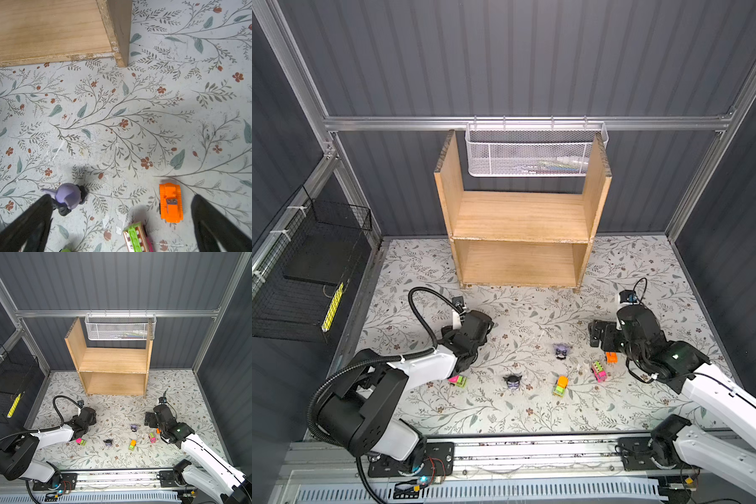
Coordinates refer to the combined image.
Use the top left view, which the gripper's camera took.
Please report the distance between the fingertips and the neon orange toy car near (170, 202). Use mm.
122

